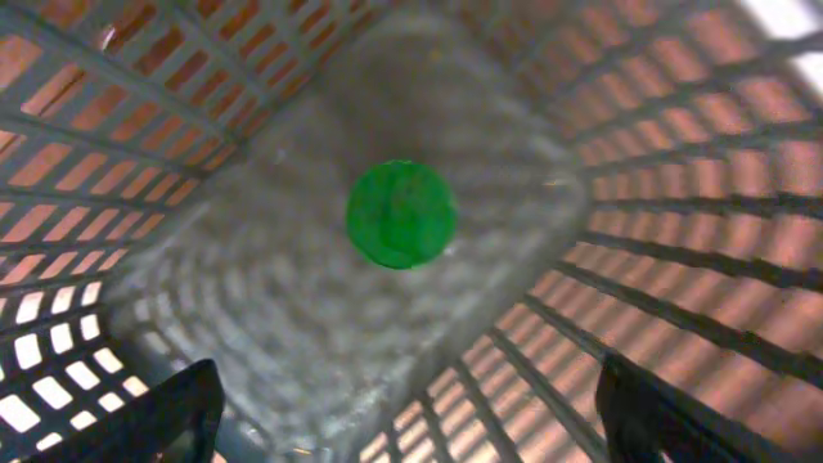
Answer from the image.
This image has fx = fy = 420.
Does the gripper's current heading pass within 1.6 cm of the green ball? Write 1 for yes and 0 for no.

0

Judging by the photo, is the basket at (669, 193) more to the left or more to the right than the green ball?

right

